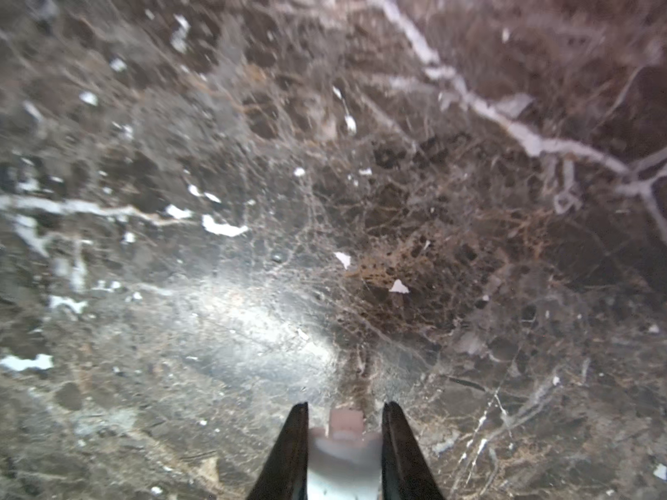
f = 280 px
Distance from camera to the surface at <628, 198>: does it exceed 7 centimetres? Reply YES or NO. YES
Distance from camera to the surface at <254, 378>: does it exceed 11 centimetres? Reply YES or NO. YES
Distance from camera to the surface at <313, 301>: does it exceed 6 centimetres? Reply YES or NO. YES
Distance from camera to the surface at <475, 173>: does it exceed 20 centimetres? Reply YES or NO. NO
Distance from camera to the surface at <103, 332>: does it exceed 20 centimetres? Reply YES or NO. NO
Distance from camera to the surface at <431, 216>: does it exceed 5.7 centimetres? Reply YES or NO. YES
